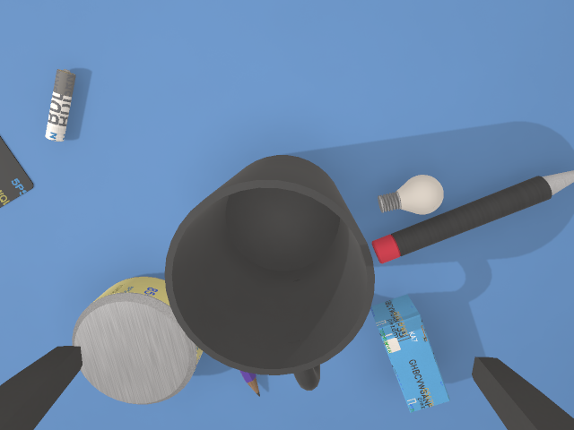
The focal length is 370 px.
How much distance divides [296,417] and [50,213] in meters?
0.239

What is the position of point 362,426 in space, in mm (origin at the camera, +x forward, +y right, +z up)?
(296, 60, -168)

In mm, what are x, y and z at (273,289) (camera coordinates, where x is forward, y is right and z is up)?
(232, -9, -47)

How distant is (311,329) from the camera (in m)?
0.180

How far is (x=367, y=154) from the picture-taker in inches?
9.64

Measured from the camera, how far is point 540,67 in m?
0.228

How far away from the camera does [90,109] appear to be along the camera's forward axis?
0.245 meters

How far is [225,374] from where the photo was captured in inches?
11.37

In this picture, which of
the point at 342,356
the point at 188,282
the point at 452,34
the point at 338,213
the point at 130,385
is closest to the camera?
the point at 338,213

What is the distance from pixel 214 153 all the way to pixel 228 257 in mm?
70

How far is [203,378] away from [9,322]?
0.505ft

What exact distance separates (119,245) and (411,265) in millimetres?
207

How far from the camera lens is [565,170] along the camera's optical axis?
0.242m

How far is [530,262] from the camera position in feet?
0.847

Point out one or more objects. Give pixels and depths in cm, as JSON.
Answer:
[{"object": "mug", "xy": [272, 271], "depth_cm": 25.9}, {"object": "can", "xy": [134, 343], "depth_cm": 24.5}, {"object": "bulb", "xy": [414, 196], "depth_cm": 22.8}, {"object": "box", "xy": [410, 353], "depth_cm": 24.4}, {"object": "battery", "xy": [60, 105], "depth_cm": 23.5}, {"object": "marker", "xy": [470, 216], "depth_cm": 23.6}]

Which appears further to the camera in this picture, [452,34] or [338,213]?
[452,34]

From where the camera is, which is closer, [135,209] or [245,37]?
[245,37]

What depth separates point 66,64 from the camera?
23.9 cm
